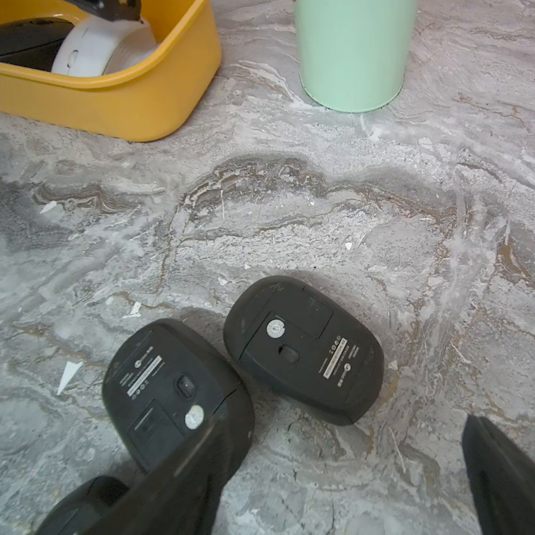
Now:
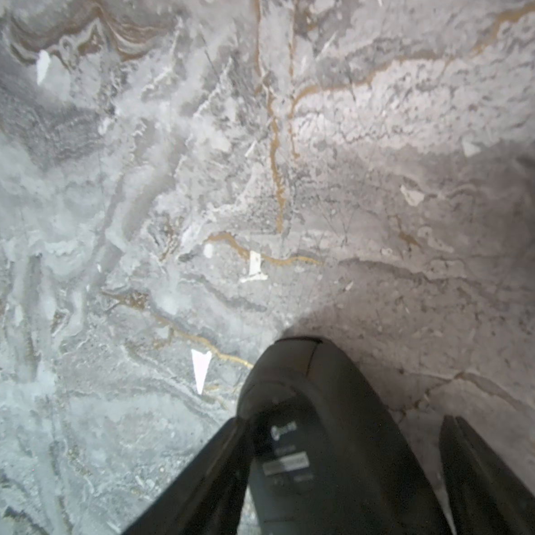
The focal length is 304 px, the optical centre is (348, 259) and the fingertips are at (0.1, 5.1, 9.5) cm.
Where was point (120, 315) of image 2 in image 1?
[18, 340]
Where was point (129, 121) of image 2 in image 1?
[90, 237]
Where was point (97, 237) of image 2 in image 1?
[30, 290]
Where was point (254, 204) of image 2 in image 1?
[146, 279]
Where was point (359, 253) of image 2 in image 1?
[193, 303]
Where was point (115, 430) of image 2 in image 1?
out of view
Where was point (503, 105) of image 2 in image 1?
[259, 253]
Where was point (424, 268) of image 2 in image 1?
[221, 311]
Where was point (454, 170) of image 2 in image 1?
[239, 273]
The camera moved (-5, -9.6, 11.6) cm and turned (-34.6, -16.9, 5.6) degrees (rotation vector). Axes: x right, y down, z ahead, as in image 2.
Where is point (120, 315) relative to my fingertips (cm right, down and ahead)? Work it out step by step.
Match in image 1: (18, 340)
Lens distortion: small
With the camera's turn undone = (18, 340) rotated by (34.6, 16.9, -5.6) degrees = (168, 174)
Shift in y = 174 - 315 = -141 px
Pixels from centre = 174 - 259 = -85 px
Depth = (focal length * move down - pixels from centre * move ahead) / shift = (304 * (-9.6) - (-85) * 11.6) / (-141) = (-2918.4 - (-986)) / (-141) = -1932.4 / (-141) = 13.7 cm
Right of the camera = (x - centre x) * depth / focal length = (120 - 348) * 13.7 / 304 = -10.3 cm
Down from the camera = (y - centre y) * depth / focal length = (315 - 259) * 13.7 / 304 = 2.5 cm
Offset = (right, down, depth) - fingertips = (-10.3, 2.5, 13.7) - (0.1, 5.1, 9.5) = (-10.4, -2.6, 4.2) cm
Would the fingertips close on that exact spot? no
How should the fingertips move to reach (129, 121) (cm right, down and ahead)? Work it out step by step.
Match in image 1: (90, 237)
Lens distortion: small, but non-square pixels can throw off triangulation
Depth by eye ~ 11.8 cm
Right of the camera ~ -8.5 cm
Down from the camera ~ -5.0 cm
Offset = (right, down, depth) - fingertips = (-8.5, -5.0, 11.8) - (0.1, 5.1, 9.5) = (-8.6, -10.1, 2.3) cm
Would the fingertips close on that exact spot? no
